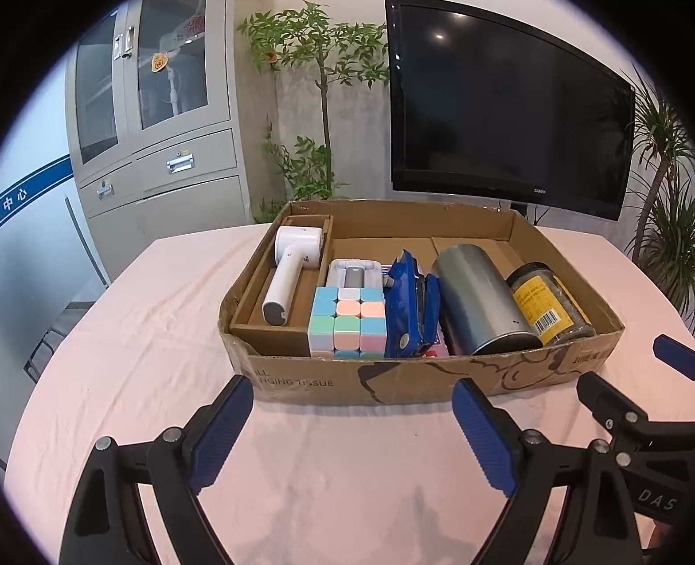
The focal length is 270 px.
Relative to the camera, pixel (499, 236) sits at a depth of 50.4 cm.
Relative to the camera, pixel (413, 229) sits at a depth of 50.9 cm.
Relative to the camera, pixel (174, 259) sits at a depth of 52.9 cm.
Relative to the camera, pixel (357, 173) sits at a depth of 110.3 cm.
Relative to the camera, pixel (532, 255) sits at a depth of 41.8 cm.
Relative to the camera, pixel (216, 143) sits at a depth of 66.6 cm.
